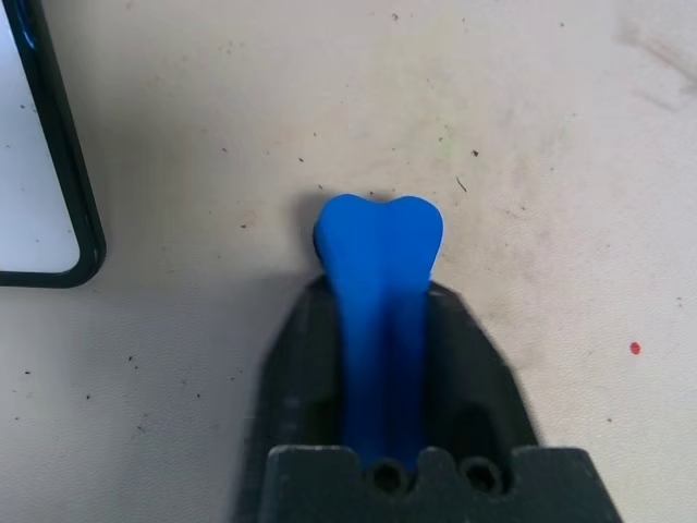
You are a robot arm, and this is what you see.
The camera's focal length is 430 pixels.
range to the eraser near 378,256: 0.10 m
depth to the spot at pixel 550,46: 0.13 m
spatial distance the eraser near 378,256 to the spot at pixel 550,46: 0.09 m
